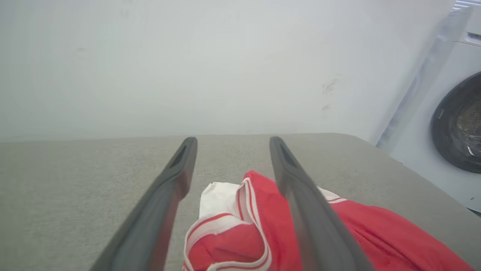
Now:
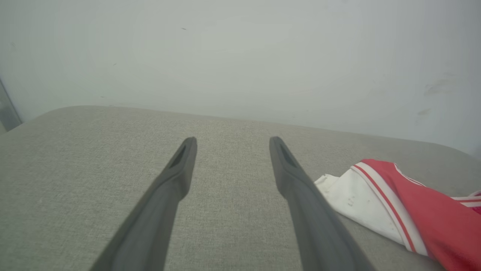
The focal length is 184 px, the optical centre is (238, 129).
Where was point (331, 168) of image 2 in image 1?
[232, 173]
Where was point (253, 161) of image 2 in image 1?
[153, 180]
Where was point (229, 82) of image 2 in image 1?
[142, 100]
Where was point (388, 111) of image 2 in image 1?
[297, 111]
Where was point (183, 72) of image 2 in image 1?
[87, 94]
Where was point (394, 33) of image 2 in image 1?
[288, 45]
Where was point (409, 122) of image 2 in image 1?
[316, 117]
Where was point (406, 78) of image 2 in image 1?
[305, 81]
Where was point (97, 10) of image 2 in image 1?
out of view
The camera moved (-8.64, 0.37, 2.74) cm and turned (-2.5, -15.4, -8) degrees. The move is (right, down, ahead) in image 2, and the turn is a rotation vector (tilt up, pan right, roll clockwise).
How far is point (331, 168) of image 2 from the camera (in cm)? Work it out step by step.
In image 1: (232, 173)
Lens distortion: small
Without the rotation = (232, 173) rotated by (2.5, 15.4, 8) degrees = (276, 168)
Parallax in x = 276 - 331 = -55 px
Pixels from centre = 276 - 238 = 38 px
Depth = (focal length · move right - pixels from centre · move ahead) / parallax = (184 · (-8.64) - 38 · 2.74) / (-55) = (-1589.76 - 104.12) / (-55) = -1693.88 / (-55) = 30.8 cm
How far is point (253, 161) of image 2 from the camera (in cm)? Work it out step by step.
In image 1: (153, 180)
Lens distortion: small
Without the rotation = (153, 180) rotated by (2.5, 15.4, 8) degrees = (203, 160)
Parallax in x = 203 - 253 = -50 px
Pixels from centre = 203 - 238 = -35 px
Depth = (focal length · move right - pixels from centre · move ahead) / parallax = (184 · (-8.64) - (-35) · 2.74) / (-50) = (-1589.76 - (-95.9)) / (-50) = -1493.86 / (-50) = 29.9 cm
